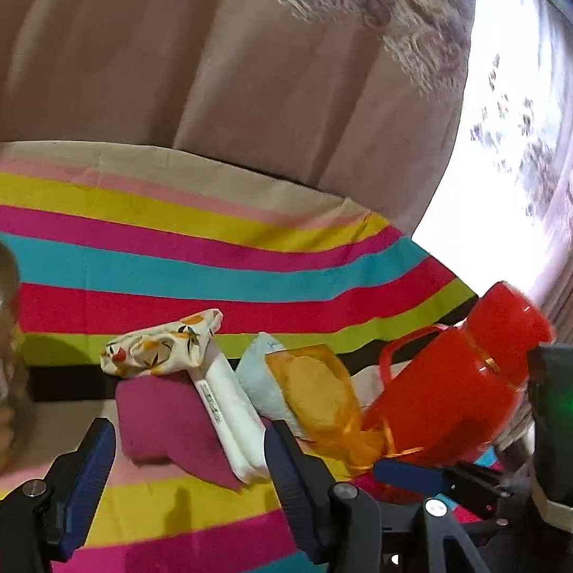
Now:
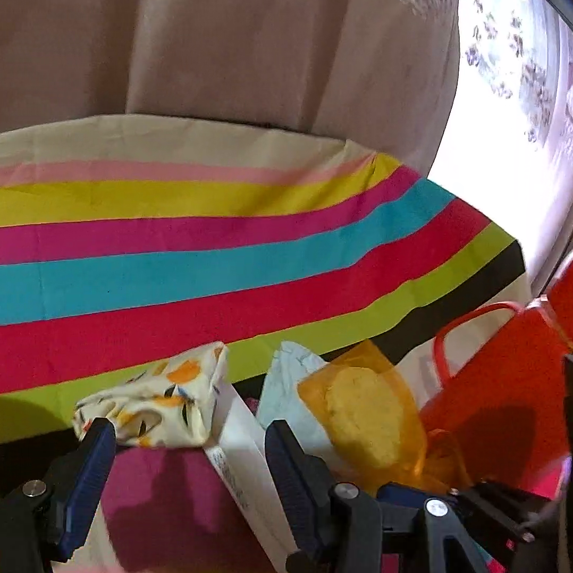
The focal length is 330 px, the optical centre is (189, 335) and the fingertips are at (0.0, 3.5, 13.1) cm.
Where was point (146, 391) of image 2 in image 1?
[164, 330]
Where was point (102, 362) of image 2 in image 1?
[122, 326]
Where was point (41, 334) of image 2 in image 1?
[80, 298]
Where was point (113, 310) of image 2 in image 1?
[138, 294]
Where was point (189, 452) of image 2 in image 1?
[183, 383]
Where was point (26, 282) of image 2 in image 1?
[76, 259]
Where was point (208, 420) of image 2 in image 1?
[202, 353]
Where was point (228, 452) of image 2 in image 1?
[211, 383]
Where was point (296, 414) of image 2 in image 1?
[262, 374]
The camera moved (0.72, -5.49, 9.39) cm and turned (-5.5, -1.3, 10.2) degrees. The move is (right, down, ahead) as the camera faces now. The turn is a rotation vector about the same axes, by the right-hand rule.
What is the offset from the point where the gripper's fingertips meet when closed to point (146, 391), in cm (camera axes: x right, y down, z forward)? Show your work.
In image 1: (164, 330)
Lens distortion: small
Corrected for the turn = (164, 330) rotated by (5.5, 1.3, -10.2) degrees = (168, 302)
Parallax in y = 302 - 391 = -89 px
Pixels from centre = 302 - 335 = -33 px
Depth = (focal length * move down - pixels from centre * move ahead) / parallax = (330 * (-5.49) - (-33) * 9.39) / (-89) = (-1811.7 - (-309.87)) / (-89) = -1501.83 / (-89) = 16.9 cm
Right of the camera = (x - centre x) * depth / focal length = (146 - 189) * 16.9 / 330 = -2.2 cm
Down from the camera = (y - centre y) * depth / focal length = (391 - 335) * 16.9 / 330 = 2.9 cm
From the fingertips = (right, down, depth) - fingertips = (-2.2, 2.9, 16.9) - (0.0, 3.5, 13.1) = (-2.2, -0.6, 3.8) cm
Would the fingertips close on that exact spot? no
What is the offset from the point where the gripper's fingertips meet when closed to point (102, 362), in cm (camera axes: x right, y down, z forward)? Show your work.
In image 1: (122, 326)
Lens distortion: small
Corrected for the turn = (122, 326) rotated by (5.5, 1.3, -10.2) degrees = (126, 306)
Parallax in y = 306 - 362 = -56 px
Pixels from centre = 306 - 335 = -29 px
Depth = (focal length * move down - pixels from centre * move ahead) / parallax = (330 * (-5.49) - (-29) * 9.39) / (-56) = (-1811.7 - (-272.31)) / (-56) = -1539.39 / (-56) = 27.5 cm
Right of the camera: about -7.5 cm
Down from the camera: about 2.3 cm
From the fingertips = (right, down, depth) - fingertips = (-7.5, 2.3, 27.5) - (0.0, 3.5, 13.1) = (-7.5, -1.2, 14.4) cm
Would the fingertips close on that exact spot? no
